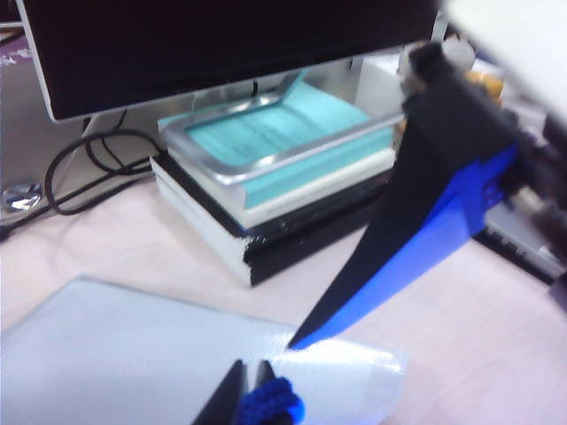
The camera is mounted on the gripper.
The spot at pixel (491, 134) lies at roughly 4.0 in from the camera.
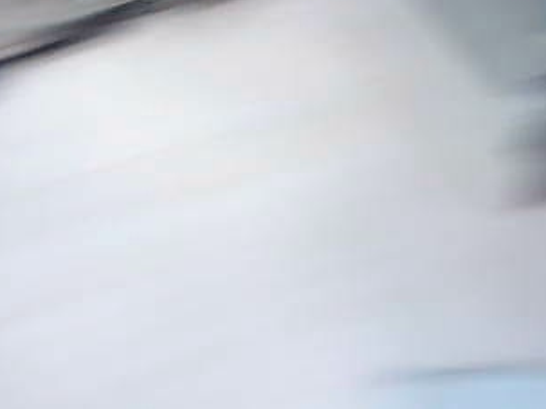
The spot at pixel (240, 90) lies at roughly 17.6 in from the camera.
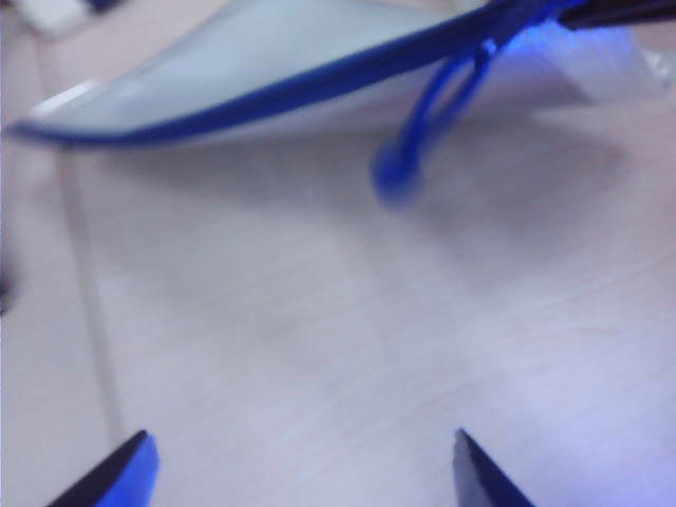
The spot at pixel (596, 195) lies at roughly 12.0 in from the camera.
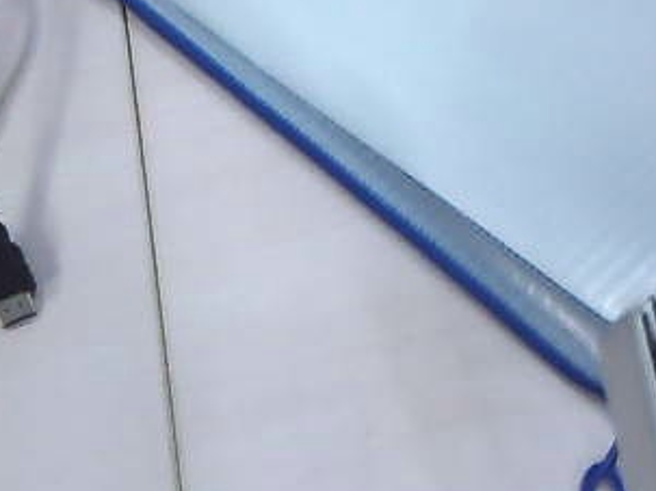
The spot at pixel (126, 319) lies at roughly 14.1 in from the camera.
